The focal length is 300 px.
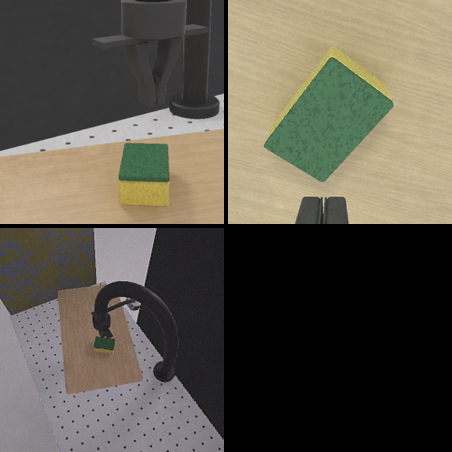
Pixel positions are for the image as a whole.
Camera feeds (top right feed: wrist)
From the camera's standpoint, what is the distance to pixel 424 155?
0.914 ft

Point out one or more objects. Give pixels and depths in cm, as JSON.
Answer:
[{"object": "sponge", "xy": [329, 115], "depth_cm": 21.9}]

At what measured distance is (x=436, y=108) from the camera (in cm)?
25.8

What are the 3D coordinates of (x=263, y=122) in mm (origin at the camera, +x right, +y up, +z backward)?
(-67, -10, -265)

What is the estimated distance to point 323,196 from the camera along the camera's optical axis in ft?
0.983

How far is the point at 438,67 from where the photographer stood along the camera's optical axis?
0.797 feet

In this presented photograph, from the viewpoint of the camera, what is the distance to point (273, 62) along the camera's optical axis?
0.242 m

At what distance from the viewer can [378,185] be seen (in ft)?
0.962

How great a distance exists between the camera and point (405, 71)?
0.244m

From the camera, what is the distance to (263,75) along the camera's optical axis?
24.7 cm

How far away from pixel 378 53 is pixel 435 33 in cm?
4.6

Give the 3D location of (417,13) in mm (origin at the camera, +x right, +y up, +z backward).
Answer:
(58, 74, -225)
